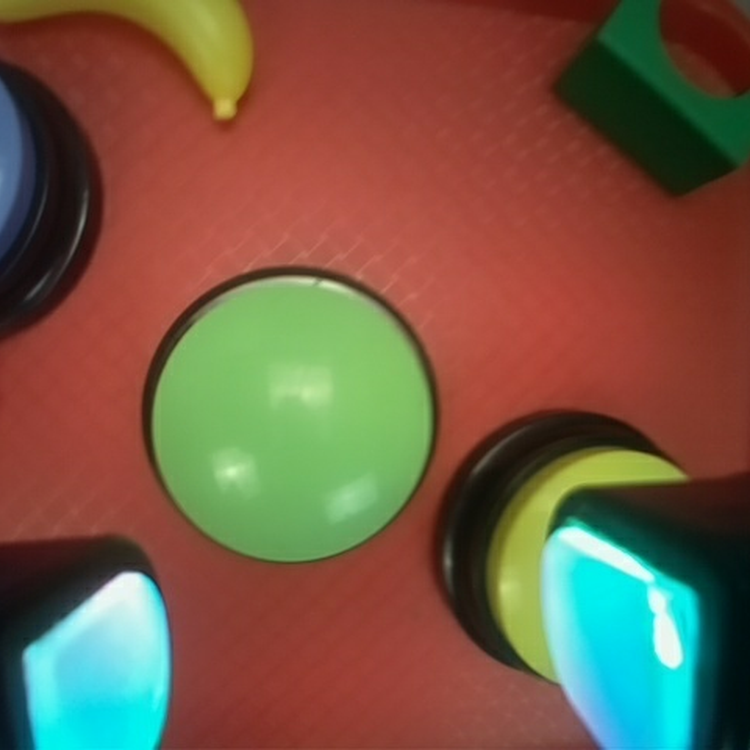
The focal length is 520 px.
Swinging the camera left or right would put the toy banana closer to the centre of view. Which is it?
Answer: left
Reading the image from its top edge downward, does the green button at (x=289, y=394) come after the toy banana?
Answer: yes
Cropping away the half of the image with the toy banana, which half would be kept, left or right?
Answer: right
